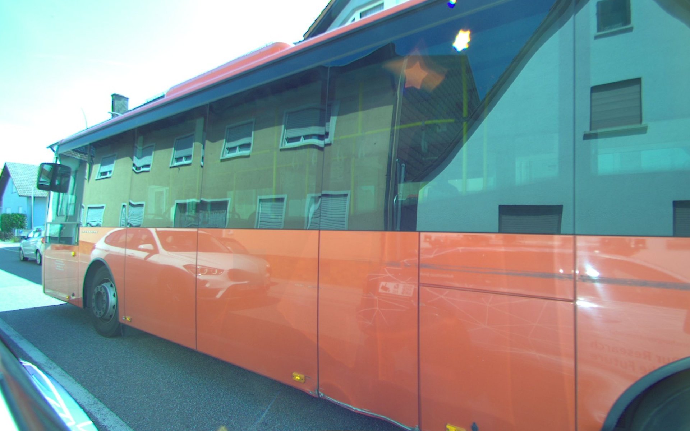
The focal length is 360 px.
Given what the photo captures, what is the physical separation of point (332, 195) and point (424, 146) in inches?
28.9

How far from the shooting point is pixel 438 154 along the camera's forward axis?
1.98m

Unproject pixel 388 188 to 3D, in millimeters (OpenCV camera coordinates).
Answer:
(314, -158, 2297)

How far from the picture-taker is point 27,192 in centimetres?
3525

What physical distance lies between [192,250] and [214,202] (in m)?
0.49

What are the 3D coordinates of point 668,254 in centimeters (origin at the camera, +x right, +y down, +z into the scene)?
(131, 16, 143)

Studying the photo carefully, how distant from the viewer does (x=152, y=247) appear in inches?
153

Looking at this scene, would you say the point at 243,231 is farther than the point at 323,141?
No

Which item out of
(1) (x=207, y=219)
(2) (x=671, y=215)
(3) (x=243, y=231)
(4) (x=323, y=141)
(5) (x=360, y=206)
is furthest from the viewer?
(4) (x=323, y=141)

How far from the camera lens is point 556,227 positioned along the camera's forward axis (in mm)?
1649

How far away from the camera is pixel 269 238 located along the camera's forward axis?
111 inches

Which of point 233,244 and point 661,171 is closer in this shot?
point 661,171

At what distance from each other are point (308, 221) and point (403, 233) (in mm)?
828

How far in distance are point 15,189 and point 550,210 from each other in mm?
46602

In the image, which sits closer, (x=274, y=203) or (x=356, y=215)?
(x=356, y=215)

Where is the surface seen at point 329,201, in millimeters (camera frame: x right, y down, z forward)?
(-72, -86, 2505)

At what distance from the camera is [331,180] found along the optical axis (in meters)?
2.52

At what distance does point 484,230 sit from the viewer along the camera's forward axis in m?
1.87

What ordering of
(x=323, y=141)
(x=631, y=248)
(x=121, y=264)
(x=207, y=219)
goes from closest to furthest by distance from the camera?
(x=631, y=248) → (x=207, y=219) → (x=121, y=264) → (x=323, y=141)

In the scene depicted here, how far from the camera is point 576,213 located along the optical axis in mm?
1621

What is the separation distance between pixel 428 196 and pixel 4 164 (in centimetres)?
5095

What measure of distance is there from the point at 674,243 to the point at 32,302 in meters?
9.33

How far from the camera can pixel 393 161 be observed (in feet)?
7.05
